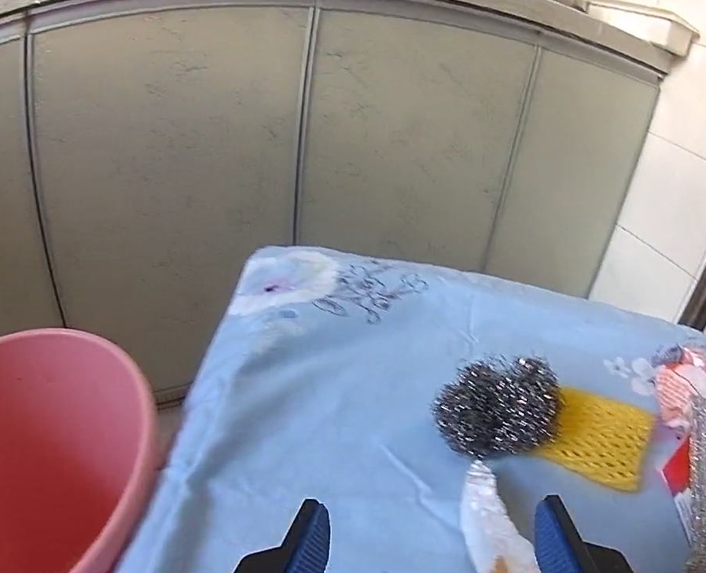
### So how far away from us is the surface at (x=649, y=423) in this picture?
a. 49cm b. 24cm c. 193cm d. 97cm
b.

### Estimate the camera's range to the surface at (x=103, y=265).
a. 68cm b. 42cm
a.

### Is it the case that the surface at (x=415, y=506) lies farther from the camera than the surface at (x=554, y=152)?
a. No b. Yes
a.

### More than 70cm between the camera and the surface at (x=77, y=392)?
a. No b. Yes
a.

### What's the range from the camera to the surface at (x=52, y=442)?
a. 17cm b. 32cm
b.

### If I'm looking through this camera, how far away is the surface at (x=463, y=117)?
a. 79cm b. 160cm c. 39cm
a.

